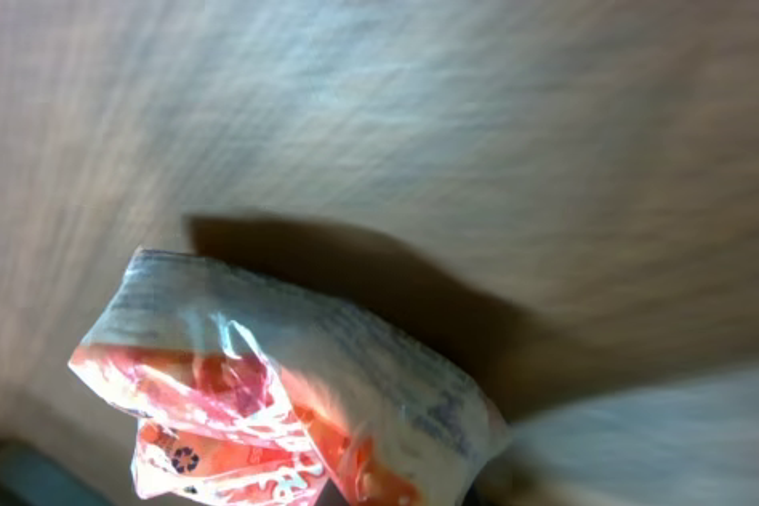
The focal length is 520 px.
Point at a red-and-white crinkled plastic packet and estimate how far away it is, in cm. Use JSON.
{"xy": [279, 391], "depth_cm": 7.8}
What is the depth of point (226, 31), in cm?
6.6
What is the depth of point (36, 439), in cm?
31.5
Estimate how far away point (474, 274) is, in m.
0.07
